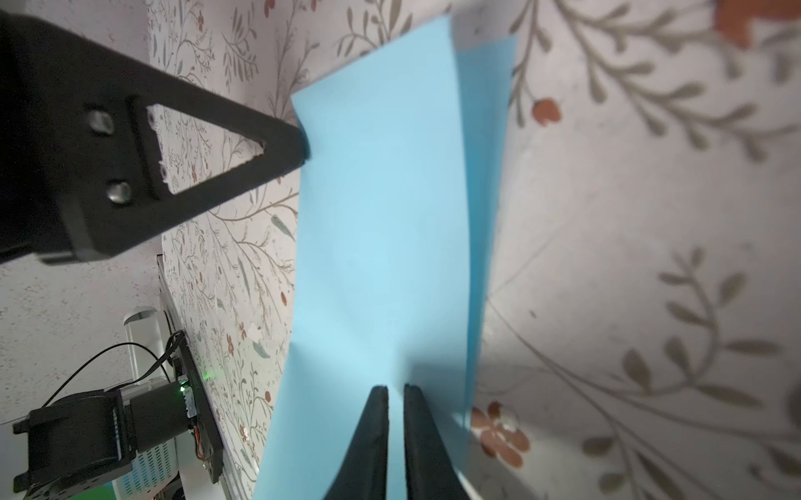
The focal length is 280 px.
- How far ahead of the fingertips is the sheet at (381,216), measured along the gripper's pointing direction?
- around 1.1 in
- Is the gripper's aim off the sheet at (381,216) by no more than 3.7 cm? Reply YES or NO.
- NO
